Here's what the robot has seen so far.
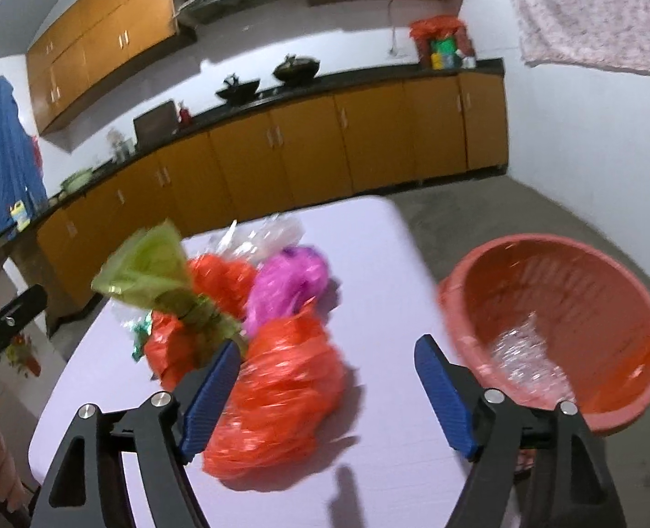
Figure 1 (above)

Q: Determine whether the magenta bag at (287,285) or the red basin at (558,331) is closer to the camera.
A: The magenta bag
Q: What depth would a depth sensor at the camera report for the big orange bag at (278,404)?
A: About 15.6 cm
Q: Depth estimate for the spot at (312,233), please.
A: About 44.6 cm
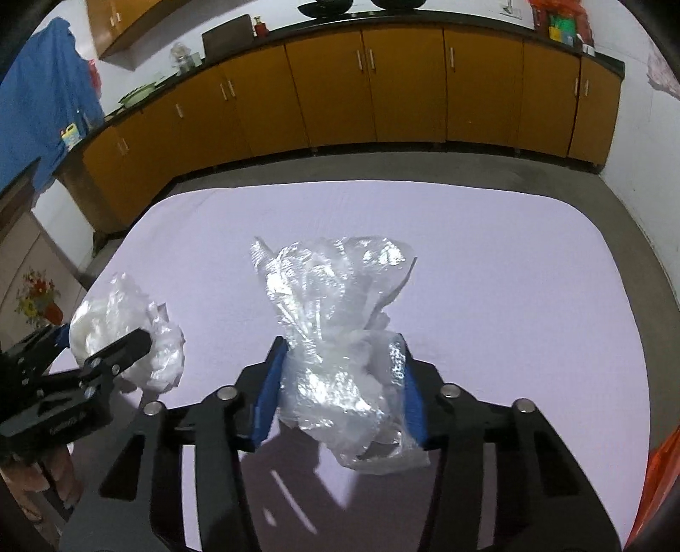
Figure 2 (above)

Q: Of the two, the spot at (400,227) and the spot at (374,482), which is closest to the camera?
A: The spot at (374,482)
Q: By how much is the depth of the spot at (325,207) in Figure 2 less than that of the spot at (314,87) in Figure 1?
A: 112.4 cm
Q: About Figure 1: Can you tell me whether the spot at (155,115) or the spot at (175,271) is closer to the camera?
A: The spot at (175,271)
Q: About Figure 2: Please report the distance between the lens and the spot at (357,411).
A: About 8.6 cm
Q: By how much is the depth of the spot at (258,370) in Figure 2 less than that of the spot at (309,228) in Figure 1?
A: 37.1 cm
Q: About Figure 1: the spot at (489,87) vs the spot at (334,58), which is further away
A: The spot at (334,58)
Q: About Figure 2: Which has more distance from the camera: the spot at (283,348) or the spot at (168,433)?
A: The spot at (283,348)
